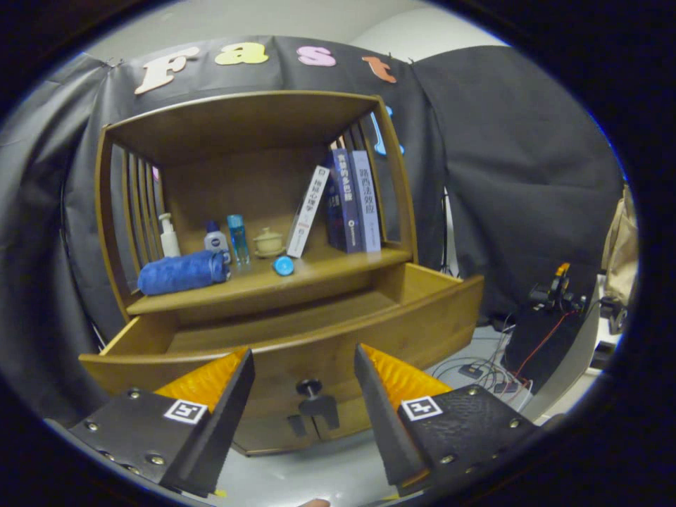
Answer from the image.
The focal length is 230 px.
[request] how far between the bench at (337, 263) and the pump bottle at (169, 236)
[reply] 16.9 inches.
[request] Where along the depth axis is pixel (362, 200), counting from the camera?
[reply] 18.7 inches.
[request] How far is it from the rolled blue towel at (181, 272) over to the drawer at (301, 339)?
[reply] 10.9 inches.
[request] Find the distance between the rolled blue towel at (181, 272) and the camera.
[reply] 13.1 inches.
